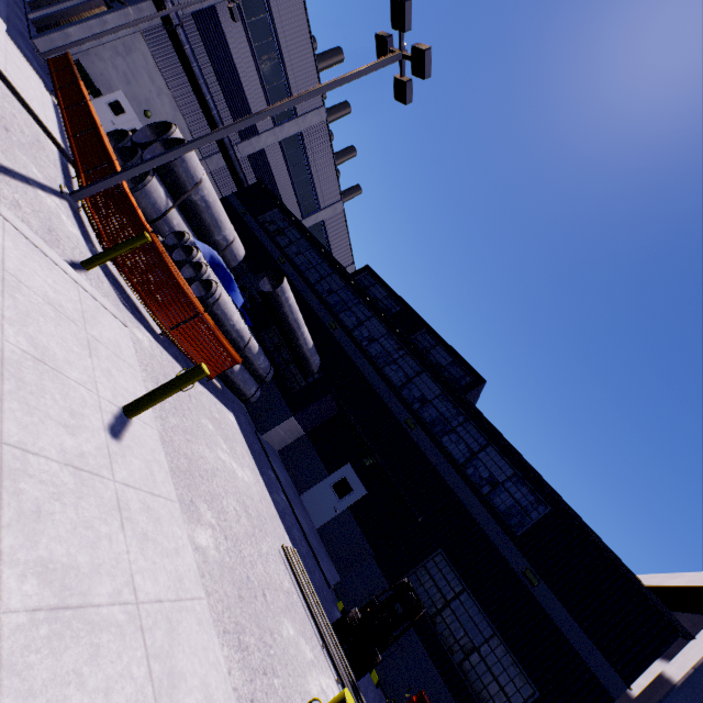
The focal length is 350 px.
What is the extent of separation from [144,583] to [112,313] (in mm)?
4889

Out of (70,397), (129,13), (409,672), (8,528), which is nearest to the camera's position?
(8,528)

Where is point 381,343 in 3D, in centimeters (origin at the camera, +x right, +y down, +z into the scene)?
(140, -38, 1627)

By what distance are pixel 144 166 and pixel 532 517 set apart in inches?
603

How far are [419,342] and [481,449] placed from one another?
25.8 feet

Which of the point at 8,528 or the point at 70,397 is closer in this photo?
the point at 8,528

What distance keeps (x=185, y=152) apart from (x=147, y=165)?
0.98 metres

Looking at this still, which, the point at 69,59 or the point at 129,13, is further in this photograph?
the point at 129,13

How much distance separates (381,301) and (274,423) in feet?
34.6

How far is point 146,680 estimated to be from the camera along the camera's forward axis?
108 inches

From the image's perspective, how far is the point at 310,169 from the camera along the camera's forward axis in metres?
29.9

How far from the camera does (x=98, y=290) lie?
6914 millimetres

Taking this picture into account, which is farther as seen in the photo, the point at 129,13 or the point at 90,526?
the point at 129,13

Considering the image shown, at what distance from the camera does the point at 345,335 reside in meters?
16.6

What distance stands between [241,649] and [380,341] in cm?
1291

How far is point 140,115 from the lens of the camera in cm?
2173

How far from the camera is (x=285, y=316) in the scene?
493 inches

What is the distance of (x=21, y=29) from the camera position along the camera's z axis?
16766 millimetres

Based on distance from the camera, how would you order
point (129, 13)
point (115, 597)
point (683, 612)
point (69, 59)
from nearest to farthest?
point (115, 597), point (683, 612), point (69, 59), point (129, 13)

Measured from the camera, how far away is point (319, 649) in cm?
707

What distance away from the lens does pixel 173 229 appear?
1428 cm

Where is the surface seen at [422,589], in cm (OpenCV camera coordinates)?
(221, 743, 1098)

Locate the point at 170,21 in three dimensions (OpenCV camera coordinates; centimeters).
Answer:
(-960, -1753, 1867)
